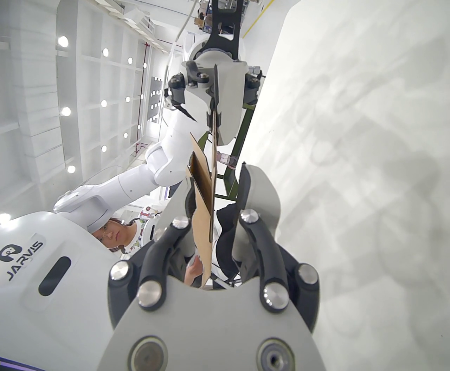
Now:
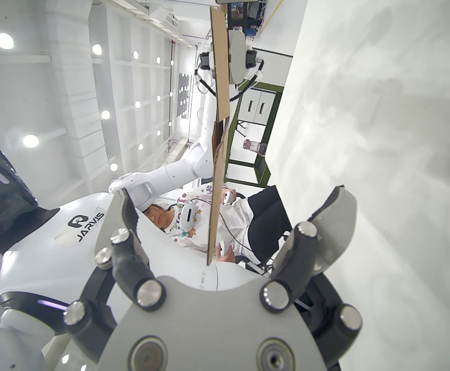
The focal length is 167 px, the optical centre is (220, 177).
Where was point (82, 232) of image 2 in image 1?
[13, 267]
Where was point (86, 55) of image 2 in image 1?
[50, 46]
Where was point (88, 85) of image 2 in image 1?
[49, 78]
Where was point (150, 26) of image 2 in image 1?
[124, 26]
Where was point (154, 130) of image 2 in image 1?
[120, 132]
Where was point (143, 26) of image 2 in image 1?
[117, 25]
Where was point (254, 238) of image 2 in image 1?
[221, 254]
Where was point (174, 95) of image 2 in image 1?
[145, 98]
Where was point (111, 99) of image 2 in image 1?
[74, 96]
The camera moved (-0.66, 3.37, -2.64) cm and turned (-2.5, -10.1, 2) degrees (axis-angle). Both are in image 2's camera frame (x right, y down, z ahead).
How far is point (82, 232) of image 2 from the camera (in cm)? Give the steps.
Same point in image 1: (13, 267)
Lens distortion: too large to triangulate
Estimated depth: about 30.0 cm
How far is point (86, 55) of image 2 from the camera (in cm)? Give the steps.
Same point in image 1: (50, 46)
Lens distortion: too large to triangulate
Estimated depth: about 372.8 cm
